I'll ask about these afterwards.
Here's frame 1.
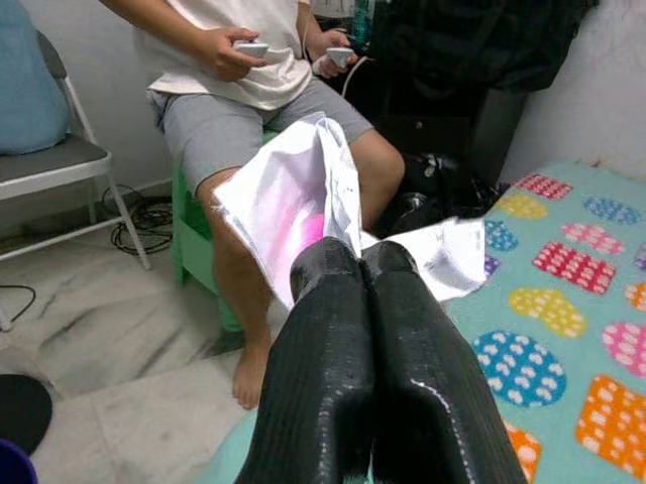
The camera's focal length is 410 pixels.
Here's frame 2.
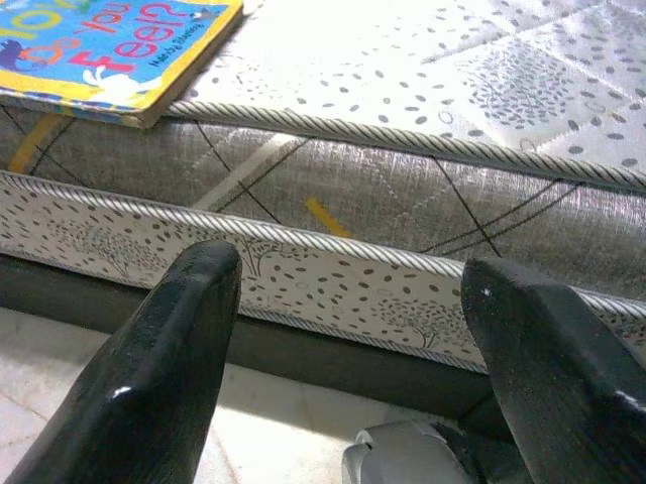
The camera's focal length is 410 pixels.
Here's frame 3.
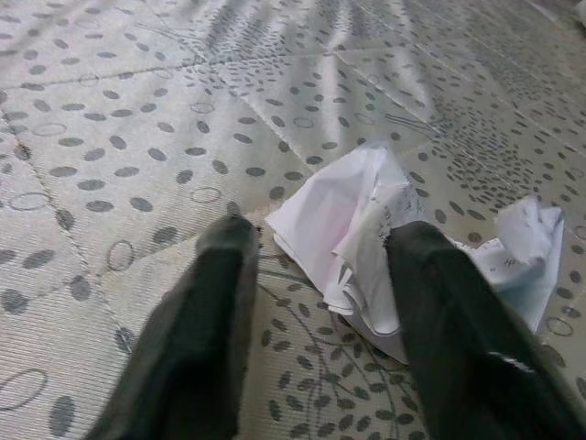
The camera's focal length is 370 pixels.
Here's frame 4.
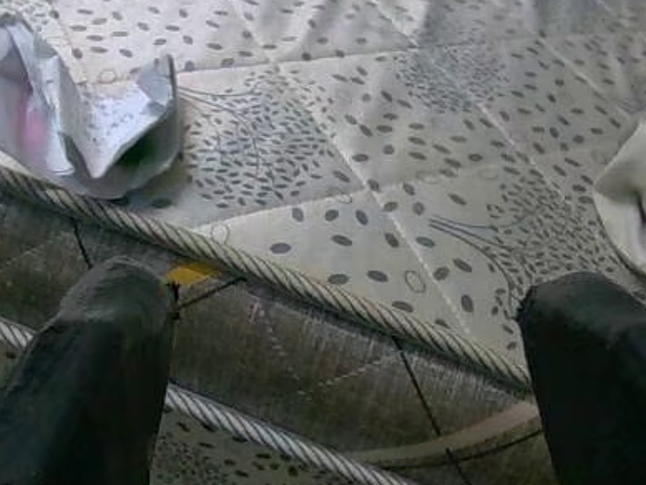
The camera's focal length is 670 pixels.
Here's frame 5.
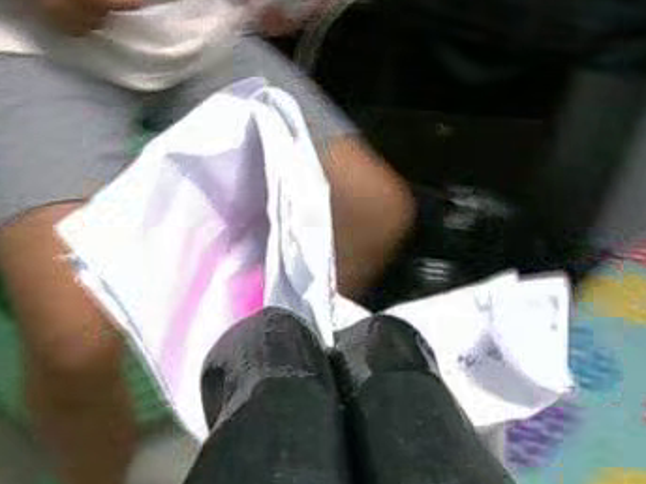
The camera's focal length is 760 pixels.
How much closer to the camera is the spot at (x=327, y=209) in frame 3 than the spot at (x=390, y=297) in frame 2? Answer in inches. 6.4
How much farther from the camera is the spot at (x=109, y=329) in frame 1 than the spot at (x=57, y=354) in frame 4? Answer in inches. 37.9
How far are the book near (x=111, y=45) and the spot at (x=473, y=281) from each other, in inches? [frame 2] 11.6
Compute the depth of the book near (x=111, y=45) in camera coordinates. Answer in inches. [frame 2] 10.9
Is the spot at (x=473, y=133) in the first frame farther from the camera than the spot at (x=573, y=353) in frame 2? yep
